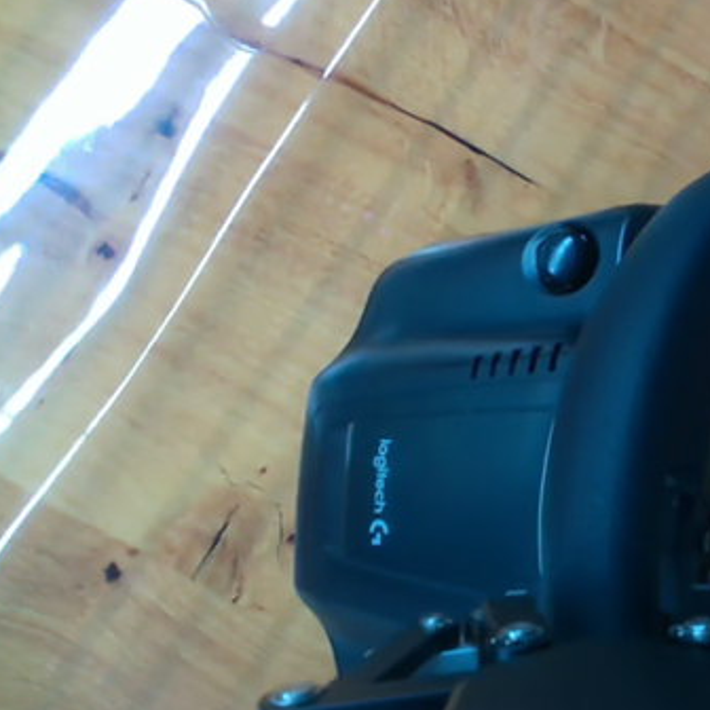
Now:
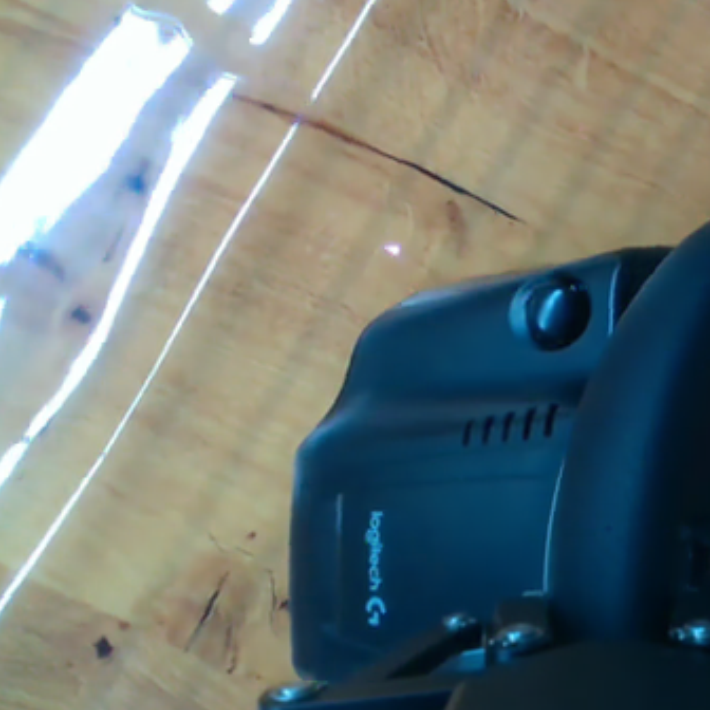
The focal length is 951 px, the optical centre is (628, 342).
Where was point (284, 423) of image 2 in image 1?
[298, 365]
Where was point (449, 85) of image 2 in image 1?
[470, 50]
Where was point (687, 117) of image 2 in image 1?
[698, 92]
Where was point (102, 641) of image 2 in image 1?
[111, 566]
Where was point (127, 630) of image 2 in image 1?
[136, 557]
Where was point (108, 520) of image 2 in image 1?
[124, 450]
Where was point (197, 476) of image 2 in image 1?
[212, 411]
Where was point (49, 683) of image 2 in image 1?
[57, 605]
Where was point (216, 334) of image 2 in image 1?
[237, 276]
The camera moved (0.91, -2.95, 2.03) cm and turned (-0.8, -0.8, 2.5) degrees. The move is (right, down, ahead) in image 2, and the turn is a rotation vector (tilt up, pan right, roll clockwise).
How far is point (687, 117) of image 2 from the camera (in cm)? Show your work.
Match in image 1: (698, 92)
Lens distortion: small
Corrected for the turn = (698, 92) rotated by (0.8, 0.8, -2.5) degrees = (700, 74)
Parallax in y = 74 - 117 = -43 px
Pixels from centre = 74 - 342 = -268 px
Depth = (focal length * move down - pixels from centre * move ahead) / parallax = (951 * (-2.95) - (-268) * 2.03) / (-43) = (-2805.45 - (-544.04)) / (-43) = -2261.41 / (-43) = 52.6 cm
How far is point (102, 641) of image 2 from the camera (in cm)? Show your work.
Match in image 1: (111, 566)
Lens distortion: small
Corrected for the turn = (111, 566) rotated by (0.8, 0.8, -2.5) degrees = (140, 572)
Parallax in y = 572 - 641 = -69 px
Pixels from centre = 572 - 342 = 230 px
Depth = (focal length * move down - pixels from centre * move ahead) / parallax = (951 * (-2.95) - 230 * 2.03) / (-69) = (-2805.45 - 466.9) / (-69) = -3272.35 / (-69) = 47.4 cm
